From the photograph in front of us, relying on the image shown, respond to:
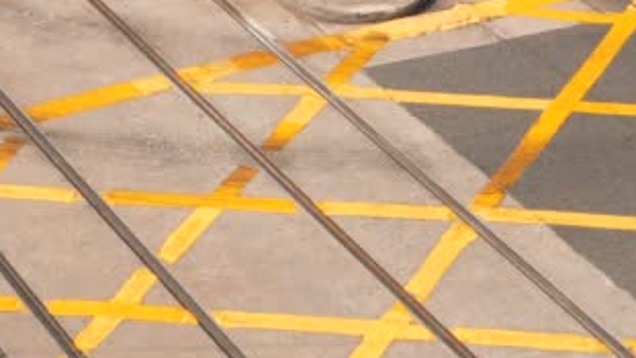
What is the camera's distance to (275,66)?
17.5 metres

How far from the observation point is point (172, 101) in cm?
1689

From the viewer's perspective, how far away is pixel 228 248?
14851mm

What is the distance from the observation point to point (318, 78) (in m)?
17.3

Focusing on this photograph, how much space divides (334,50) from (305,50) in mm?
272

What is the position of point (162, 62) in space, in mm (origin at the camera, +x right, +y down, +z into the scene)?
(-1437, -1078, 17398)

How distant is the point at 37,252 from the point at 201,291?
1418 millimetres

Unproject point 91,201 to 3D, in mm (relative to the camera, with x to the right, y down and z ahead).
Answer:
(-1856, 185, 15384)

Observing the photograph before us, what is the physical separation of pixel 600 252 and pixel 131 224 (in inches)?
148

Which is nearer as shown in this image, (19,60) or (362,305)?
(362,305)

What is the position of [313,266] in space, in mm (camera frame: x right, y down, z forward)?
(-32, 687, 14617)

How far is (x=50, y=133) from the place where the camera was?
16.4 meters

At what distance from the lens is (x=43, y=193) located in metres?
15.6

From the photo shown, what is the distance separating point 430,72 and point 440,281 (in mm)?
3474

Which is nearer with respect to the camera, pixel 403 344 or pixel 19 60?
pixel 403 344

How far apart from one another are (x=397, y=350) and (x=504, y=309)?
0.97 meters

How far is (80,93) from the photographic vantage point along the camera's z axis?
1702 cm

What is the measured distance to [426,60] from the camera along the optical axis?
17603 mm

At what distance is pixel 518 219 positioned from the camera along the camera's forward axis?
596 inches

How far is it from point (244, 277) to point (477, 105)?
3356 millimetres

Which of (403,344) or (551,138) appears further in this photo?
(551,138)
